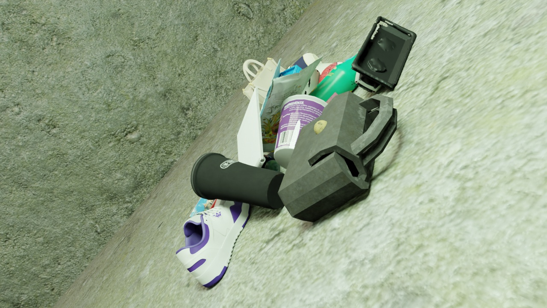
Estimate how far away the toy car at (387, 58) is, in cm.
80.7
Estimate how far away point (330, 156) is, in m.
0.56
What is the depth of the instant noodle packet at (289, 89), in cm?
90.2
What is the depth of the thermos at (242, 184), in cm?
81.8
